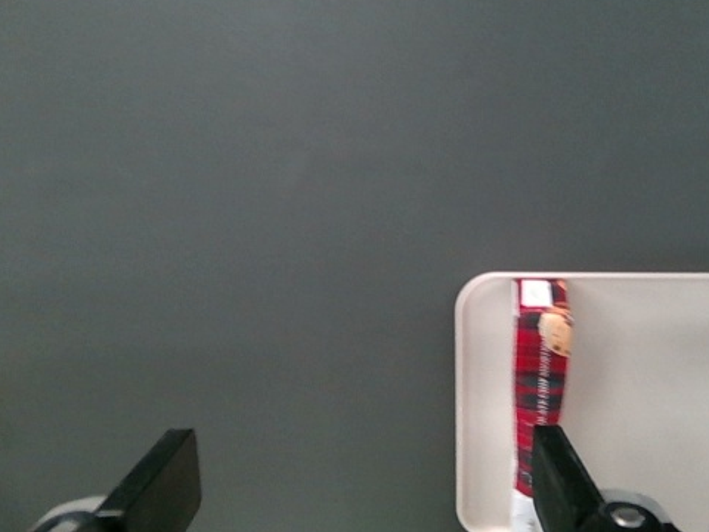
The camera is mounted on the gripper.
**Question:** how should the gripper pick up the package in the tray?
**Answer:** grip it gently across its narrow width so the packaging and whatever's inside don't get crushed.

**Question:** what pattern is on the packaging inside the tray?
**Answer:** a red and black plaid

**Question:** Pick the farther one: pixel (49,169) or the red cookie box located at (539,379).
**Answer:** It would be pixel (49,169).

**Question:** What distance separates the tray located at (708,401) from the camera?
**Answer:** Depth: 45.1cm.

**Question:** Could you check if pixel (480,439) is closer to the camera than 22cm? Reply YES or NO.
**Answer:** NO

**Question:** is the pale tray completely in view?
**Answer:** no, it's cut off at the right edge of the photo.

